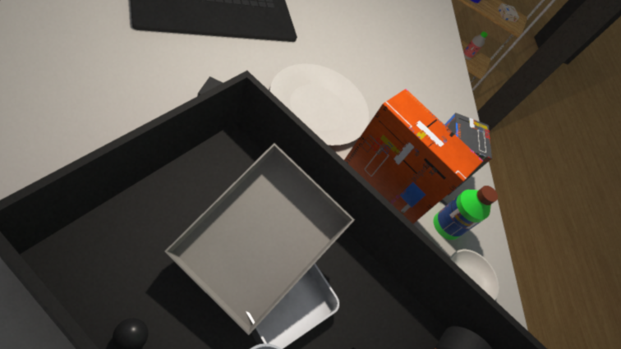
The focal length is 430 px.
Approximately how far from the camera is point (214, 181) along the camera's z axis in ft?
2.25

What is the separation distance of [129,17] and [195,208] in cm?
42.3

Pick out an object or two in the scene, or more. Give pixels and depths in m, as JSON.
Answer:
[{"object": "tray", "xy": [259, 237], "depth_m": 0.585}, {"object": "bottle", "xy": [465, 212], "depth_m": 0.715}, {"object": "box", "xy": [411, 156], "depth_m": 0.636}, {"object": "plate", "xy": [323, 102], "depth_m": 0.857}]

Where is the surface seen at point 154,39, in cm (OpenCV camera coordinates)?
(-29.5, -25.4, 80.8)

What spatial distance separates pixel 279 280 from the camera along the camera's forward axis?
0.58 metres

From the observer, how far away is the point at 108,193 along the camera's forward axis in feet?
1.97

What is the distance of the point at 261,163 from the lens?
0.60 meters

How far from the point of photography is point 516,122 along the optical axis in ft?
8.43

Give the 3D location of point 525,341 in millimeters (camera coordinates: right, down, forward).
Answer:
(289, 225, 583)

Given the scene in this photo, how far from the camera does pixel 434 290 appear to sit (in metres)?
0.65

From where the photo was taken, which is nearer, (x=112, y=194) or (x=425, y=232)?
(x=112, y=194)

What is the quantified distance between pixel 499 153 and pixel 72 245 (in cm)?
226.0

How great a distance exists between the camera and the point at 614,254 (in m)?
2.23

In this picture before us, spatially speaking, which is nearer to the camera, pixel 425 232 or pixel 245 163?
pixel 245 163

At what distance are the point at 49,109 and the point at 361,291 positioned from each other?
55.9 centimetres

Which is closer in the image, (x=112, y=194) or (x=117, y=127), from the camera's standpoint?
(x=112, y=194)

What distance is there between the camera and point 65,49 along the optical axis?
0.73 metres

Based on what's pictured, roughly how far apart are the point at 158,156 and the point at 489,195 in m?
0.52
